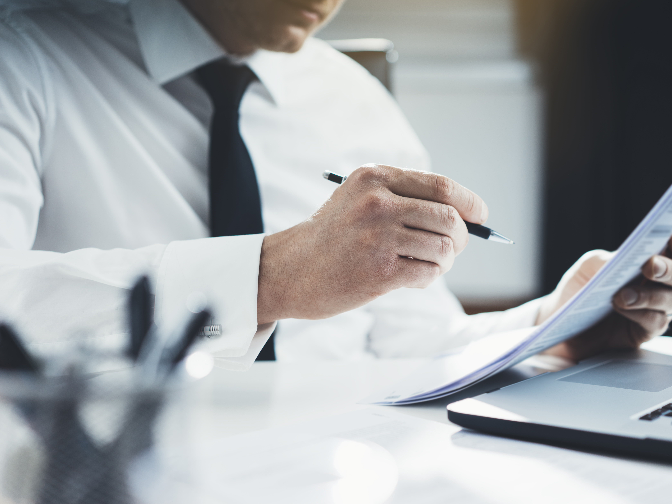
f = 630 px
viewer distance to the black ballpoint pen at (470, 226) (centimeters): 40.8
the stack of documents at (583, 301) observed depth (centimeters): 36.1
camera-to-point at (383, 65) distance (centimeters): 84.0
